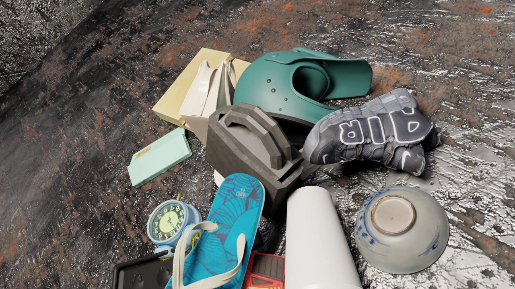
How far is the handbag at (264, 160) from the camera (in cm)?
67.8
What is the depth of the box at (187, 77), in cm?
102.3
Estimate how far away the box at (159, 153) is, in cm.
101.7
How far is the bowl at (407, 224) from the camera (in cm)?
58.2
